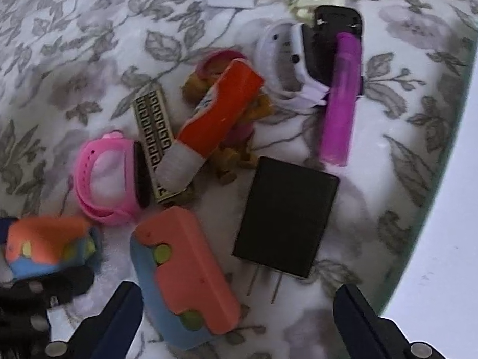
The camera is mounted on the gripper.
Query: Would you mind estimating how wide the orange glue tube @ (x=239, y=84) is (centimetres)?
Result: 1.9 cm
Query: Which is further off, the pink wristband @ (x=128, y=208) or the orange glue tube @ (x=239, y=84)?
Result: The pink wristband is farther.
